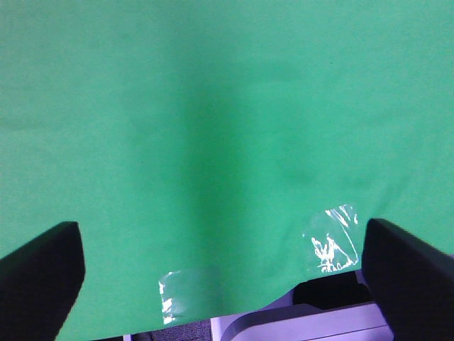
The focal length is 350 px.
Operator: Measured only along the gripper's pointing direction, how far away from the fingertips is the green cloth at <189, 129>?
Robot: About 0.230 meters
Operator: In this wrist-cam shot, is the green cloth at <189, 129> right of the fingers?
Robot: No
